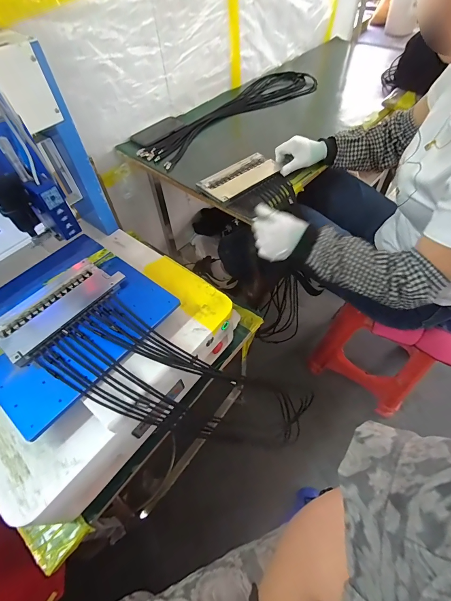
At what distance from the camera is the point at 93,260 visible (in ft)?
1.916

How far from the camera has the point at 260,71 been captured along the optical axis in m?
1.066

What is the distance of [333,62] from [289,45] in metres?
0.368

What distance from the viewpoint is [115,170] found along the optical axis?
0.838 m

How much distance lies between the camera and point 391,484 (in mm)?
191

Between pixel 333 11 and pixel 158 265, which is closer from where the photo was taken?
pixel 158 265

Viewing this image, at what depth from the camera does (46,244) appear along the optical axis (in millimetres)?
627

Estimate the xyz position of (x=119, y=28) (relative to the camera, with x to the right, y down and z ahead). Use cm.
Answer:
(-24.4, -62.5, 67.3)

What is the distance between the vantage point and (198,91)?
91.4 centimetres

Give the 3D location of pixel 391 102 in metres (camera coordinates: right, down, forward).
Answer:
(0.475, -0.567, 0.838)

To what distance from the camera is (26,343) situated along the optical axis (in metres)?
0.471

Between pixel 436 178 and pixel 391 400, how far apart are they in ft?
2.638

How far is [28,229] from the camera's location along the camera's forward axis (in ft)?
1.410

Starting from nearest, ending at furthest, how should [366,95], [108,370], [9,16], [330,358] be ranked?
[108,370] → [9,16] → [330,358] → [366,95]

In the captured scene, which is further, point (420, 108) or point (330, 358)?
point (330, 358)

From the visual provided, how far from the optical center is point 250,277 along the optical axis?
1.011 m

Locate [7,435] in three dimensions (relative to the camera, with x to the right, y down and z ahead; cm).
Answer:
(-33.3, 20.6, 44.7)

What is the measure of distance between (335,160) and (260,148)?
657mm

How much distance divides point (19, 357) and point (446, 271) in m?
0.977

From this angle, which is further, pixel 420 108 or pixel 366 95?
pixel 366 95

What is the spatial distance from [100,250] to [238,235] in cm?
49.0

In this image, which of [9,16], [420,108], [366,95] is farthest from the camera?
[366,95]

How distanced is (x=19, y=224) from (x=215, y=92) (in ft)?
2.736
